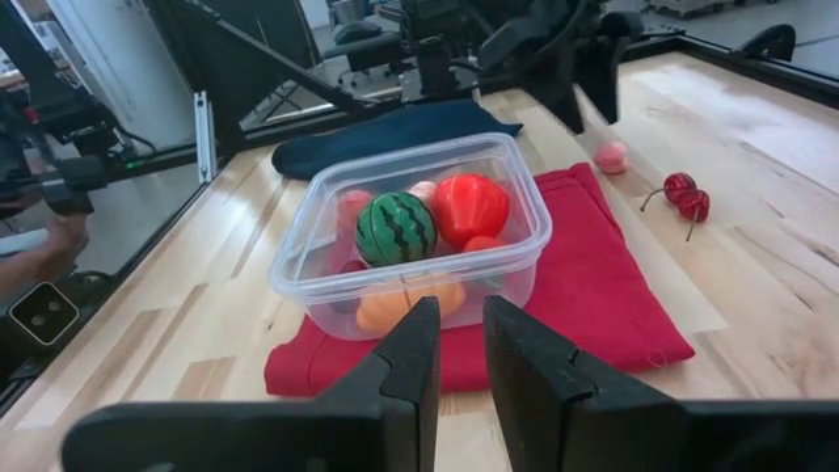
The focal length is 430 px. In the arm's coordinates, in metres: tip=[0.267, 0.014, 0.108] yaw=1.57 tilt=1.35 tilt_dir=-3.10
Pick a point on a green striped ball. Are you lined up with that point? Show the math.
Green striped ball: at (397, 226)
Spot straight below the gripper: below the image
Offset right in the image ≈ -0.040 m
Offset up in the image ≈ 0.173 m
Image right, in the arm's axes = (cos(yaw), sin(yaw)) = (cos(1.57), sin(1.57)) = (0.001, 1.000)
Image up, in the arm's axes = (-sin(yaw), cos(yaw)) = (-1.000, 0.001)
Move = offset right × image right + offset up × image up = -0.040 × (0.001, 1.000) + 0.173 × (-1.000, 0.001) = (-0.173, -0.040) m
New position = tip + move = (0.267, 0.014) + (-0.173, -0.040) = (0.094, -0.026) m
Length of the move = √((-0.173)² + (-0.040)²) = 0.178 m
Lined up (within 0.02 m)? 0.178 ≥ 0.02, so no
